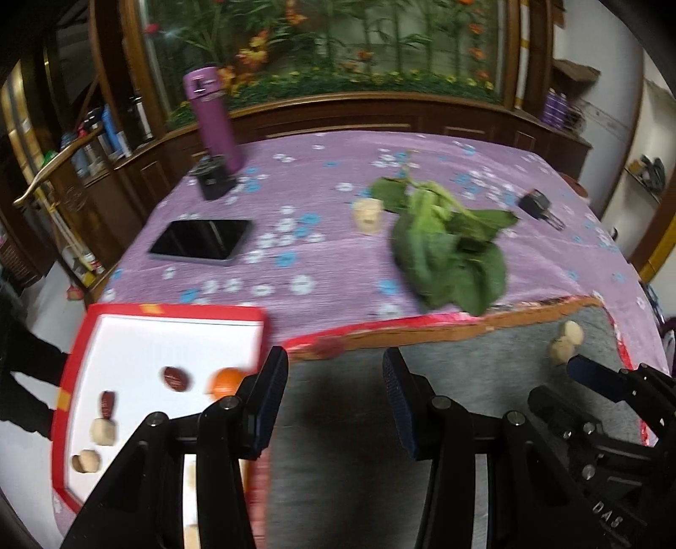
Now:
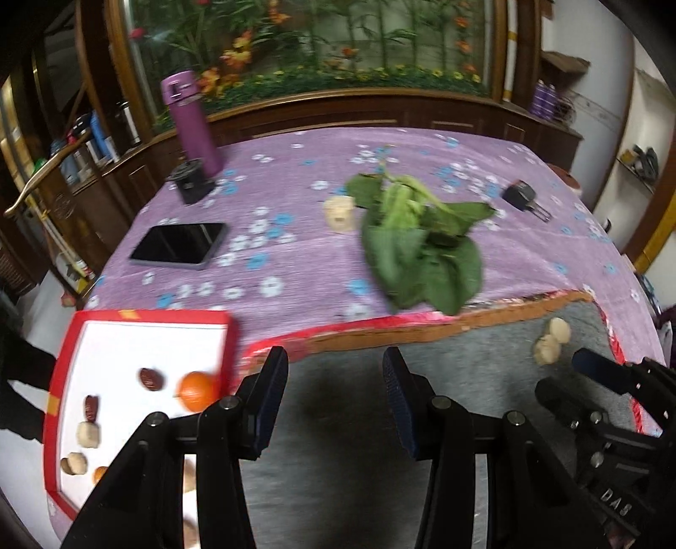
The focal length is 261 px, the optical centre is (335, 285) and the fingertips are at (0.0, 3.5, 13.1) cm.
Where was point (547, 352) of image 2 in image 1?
[562, 353]
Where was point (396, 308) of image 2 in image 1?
[426, 308]
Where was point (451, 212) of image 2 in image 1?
[475, 218]
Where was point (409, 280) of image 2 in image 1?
[438, 282]
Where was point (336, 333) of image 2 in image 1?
[370, 331]
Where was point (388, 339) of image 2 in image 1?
[420, 337]
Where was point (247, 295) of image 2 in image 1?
[278, 293]
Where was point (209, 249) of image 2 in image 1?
[235, 245]
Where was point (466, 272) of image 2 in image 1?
[492, 276]
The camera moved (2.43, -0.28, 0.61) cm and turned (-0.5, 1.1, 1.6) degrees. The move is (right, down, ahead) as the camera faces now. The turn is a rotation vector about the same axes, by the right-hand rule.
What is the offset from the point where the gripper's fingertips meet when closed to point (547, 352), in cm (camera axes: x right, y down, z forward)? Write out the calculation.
Match in image 1: (562, 353)
Lens distortion: too large to triangulate
Depth by eye ≈ 15.7 cm
Right of the camera ≈ 17.5 cm
Down from the camera ≈ 5.6 cm
From the fingertips = (right, down, depth) − fingertips = (17.5, 5.6, 15.7) − (0.0, 3.5, 13.1) = (17.5, 2.1, 2.6) cm
Between the fingers? no
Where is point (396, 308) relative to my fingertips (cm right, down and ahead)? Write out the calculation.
Match in image 1: (426, 308)
Lens distortion: too large to triangulate
Depth by eye ≈ 20.7 cm
Right of the camera ≈ 5.0 cm
Down from the camera ≈ 1.9 cm
From the fingertips = (right, down, depth) − fingertips = (5.0, 1.9, 20.7) − (0.0, 3.5, 13.1) = (5.0, -1.6, 7.6) cm
Between the fingers? no
